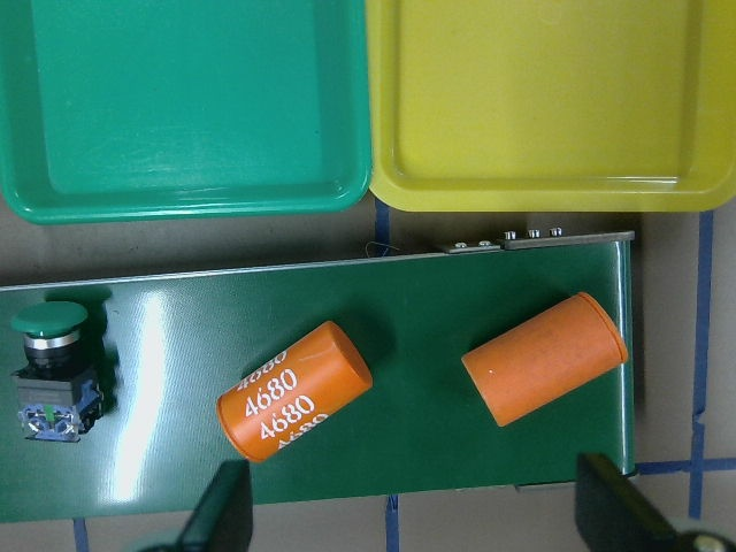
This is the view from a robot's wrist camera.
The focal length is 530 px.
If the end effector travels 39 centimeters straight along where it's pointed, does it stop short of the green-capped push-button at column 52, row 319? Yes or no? No.
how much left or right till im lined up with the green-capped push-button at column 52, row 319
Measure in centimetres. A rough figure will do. 20 to the left
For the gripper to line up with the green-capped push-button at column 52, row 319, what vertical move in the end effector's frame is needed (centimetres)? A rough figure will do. 2 up
